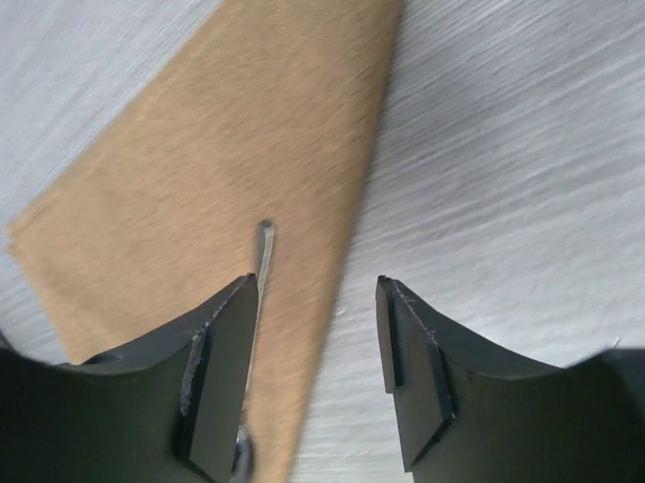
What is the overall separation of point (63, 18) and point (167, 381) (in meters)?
0.303

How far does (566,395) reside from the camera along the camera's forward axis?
0.042 meters

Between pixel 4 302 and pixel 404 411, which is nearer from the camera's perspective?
pixel 404 411

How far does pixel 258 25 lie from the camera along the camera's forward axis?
7.98 inches

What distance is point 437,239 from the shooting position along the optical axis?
0.616 feet

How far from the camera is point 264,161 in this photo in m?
0.222

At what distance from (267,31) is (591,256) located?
17.7cm

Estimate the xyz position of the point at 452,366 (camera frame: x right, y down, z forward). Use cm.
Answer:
(2.3, 2.2, 7.1)

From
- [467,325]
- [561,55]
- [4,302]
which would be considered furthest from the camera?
[4,302]

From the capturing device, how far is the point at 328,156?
0.202 meters

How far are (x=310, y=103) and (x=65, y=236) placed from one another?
257mm

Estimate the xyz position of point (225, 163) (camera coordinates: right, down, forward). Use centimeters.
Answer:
(-5.5, -4.4, 23.5)

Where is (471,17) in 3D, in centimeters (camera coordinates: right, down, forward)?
(5.8, -8.7, 15.8)

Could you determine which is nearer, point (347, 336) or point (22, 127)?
point (347, 336)

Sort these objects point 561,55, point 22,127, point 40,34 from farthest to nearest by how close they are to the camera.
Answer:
point 22,127, point 40,34, point 561,55

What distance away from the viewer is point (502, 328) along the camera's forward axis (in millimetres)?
184

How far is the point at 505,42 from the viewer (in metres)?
0.155

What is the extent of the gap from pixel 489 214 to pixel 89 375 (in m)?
0.163

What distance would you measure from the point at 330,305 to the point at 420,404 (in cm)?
13.3

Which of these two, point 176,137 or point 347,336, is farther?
point 176,137

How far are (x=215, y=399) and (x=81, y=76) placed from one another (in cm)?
27.2

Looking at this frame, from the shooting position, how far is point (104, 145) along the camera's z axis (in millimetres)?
284

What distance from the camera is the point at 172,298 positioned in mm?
289
